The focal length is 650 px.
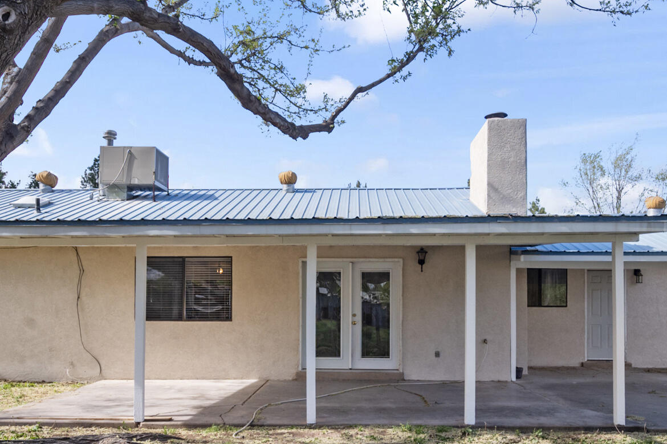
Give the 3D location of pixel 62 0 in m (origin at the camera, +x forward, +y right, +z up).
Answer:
(5.17, -2.07, 1.68)

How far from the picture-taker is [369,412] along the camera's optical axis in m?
8.36

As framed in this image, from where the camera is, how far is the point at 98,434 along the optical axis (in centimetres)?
719

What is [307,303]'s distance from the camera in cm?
802

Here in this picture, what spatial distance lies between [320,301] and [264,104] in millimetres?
4415

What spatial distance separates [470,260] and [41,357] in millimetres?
7866

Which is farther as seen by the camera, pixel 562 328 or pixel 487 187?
pixel 562 328

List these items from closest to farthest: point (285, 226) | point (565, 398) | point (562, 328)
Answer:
1. point (285, 226)
2. point (565, 398)
3. point (562, 328)

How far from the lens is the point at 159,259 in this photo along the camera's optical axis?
1132 cm

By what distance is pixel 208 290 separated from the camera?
11.3 m

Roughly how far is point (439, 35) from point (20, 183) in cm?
3560

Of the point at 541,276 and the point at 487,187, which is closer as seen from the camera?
the point at 487,187

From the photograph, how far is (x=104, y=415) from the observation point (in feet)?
26.8

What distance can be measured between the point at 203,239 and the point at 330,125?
2.08 meters

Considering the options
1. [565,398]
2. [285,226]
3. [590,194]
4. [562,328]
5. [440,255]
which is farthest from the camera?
[590,194]

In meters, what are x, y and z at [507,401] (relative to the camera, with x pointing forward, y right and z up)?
(9.06, 2.51, -2.60)

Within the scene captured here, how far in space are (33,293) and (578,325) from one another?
34.2 feet

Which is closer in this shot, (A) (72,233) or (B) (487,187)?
(A) (72,233)

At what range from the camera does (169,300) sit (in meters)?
11.3

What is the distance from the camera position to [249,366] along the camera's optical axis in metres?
11.1

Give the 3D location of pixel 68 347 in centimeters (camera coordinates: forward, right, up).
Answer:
(1128, -458, -222)

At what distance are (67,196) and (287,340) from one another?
17.0 ft

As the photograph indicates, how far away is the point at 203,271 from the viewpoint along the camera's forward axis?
444 inches
